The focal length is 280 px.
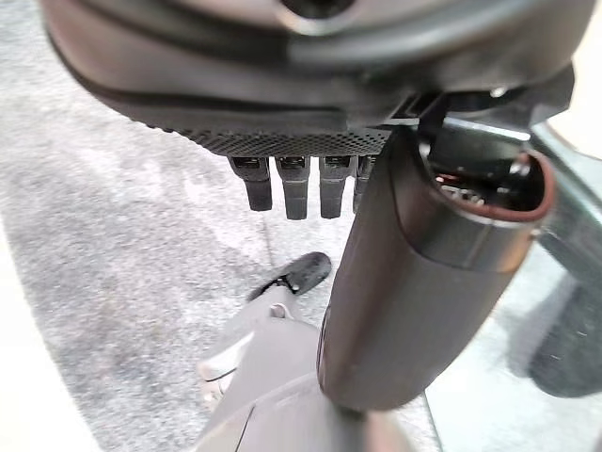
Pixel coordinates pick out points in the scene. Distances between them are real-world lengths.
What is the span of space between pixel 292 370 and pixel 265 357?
0.053 meters

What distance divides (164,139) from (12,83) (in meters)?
0.337

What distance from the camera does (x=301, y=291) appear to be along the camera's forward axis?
22.05 inches

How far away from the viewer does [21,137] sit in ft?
1.811

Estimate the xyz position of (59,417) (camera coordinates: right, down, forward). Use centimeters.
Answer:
(-45.8, 32.4, 50.5)

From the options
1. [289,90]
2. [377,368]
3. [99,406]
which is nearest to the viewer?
[289,90]

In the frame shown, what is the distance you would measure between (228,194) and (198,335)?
10.87 inches

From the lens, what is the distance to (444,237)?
0.154 feet

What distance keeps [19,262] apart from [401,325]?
742mm

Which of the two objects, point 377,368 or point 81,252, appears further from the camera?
point 81,252

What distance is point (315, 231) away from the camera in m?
0.572

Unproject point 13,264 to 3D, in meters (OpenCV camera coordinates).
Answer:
(-0.566, 0.049, 0.530)

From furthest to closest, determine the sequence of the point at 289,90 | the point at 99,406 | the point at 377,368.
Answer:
the point at 99,406
the point at 377,368
the point at 289,90

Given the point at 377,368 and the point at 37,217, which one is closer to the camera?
the point at 377,368

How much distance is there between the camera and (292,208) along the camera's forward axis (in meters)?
0.196

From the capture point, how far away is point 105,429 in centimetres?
50.8

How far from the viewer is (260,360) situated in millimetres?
217

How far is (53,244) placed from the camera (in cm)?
53.8

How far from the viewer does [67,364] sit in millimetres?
516

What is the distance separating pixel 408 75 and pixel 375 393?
81 millimetres

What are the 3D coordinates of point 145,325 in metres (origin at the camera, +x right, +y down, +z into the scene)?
(-0.315, 0.164, 0.534)

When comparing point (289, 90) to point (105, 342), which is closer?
point (289, 90)

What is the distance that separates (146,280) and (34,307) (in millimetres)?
207
